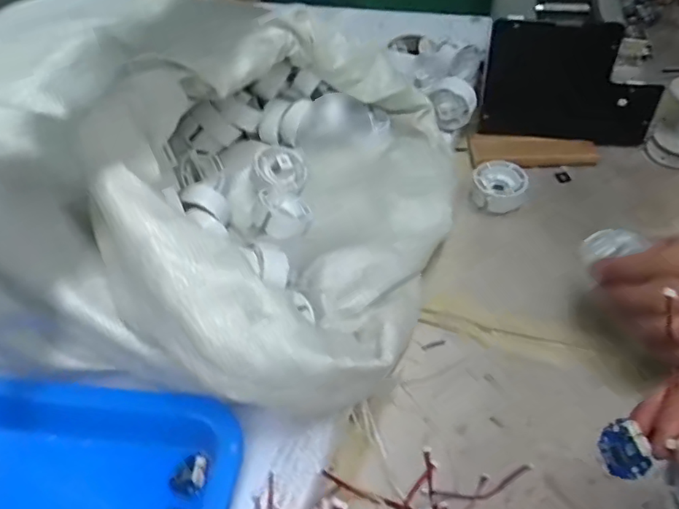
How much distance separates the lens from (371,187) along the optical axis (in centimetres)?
58.2

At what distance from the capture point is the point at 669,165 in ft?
2.015

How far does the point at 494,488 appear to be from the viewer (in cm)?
40.8

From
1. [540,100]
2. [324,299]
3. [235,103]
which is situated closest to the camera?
[324,299]

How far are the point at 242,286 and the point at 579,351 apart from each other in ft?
0.945

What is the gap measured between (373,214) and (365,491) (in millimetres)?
252

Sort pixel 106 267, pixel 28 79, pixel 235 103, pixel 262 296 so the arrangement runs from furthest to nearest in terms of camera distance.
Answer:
pixel 235 103
pixel 28 79
pixel 106 267
pixel 262 296

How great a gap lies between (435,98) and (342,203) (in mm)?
178

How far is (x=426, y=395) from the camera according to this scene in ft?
1.531

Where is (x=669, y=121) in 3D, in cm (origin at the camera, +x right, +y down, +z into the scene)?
(35.5, -14.3, 61.3)

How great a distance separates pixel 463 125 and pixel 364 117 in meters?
0.114

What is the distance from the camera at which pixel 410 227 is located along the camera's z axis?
20.41 inches

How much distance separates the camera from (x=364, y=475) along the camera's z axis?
42.3 centimetres

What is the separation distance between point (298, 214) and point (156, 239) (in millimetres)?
218

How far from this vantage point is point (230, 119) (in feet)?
1.982

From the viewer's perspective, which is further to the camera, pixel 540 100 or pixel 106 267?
pixel 540 100

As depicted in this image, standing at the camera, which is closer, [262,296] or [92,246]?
[262,296]

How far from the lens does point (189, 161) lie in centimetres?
58.3

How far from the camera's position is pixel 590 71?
1.950ft

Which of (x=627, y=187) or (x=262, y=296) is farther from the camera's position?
(x=627, y=187)

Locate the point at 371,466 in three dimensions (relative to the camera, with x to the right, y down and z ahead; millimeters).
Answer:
(24, 157, 422)

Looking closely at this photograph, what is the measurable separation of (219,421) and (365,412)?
10.9 centimetres

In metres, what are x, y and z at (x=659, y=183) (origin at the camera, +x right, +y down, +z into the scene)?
(0.343, -0.076, 0.610)
